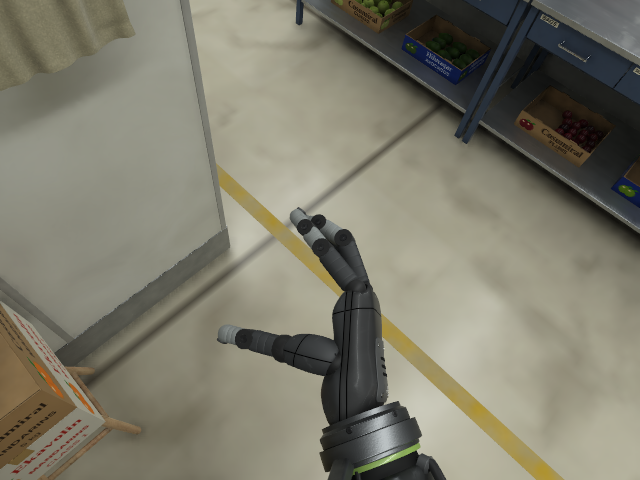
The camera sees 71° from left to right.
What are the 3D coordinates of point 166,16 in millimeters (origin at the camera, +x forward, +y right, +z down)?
(1063, -361, -526)

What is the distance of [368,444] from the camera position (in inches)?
10.22

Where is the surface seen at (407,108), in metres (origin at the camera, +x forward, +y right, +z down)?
(2.692, 0.521, -0.783)

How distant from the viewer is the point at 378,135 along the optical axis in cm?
256.0

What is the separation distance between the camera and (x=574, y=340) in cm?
203.6

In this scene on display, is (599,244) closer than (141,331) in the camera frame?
No

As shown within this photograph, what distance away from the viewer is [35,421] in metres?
0.99

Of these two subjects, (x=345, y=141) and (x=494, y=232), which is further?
(x=345, y=141)

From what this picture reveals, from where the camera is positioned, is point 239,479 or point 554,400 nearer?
point 239,479

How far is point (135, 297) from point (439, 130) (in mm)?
1863

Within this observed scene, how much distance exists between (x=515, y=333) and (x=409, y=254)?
1.924 ft

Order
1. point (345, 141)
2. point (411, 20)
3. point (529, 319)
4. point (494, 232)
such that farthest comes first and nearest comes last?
point (411, 20) → point (345, 141) → point (494, 232) → point (529, 319)

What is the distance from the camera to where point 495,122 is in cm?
243.4

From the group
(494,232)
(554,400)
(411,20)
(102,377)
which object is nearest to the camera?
(102,377)

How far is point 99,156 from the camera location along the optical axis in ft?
3.91

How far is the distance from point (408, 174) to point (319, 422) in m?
1.35

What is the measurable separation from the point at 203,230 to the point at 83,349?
647 millimetres

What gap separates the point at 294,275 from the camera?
2071 millimetres

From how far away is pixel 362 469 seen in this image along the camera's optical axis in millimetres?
259

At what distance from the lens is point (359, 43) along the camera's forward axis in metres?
2.96

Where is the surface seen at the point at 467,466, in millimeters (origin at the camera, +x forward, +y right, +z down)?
(1731, 565, 867)

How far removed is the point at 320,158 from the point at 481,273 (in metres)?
1.01

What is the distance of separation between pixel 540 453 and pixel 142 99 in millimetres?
1893
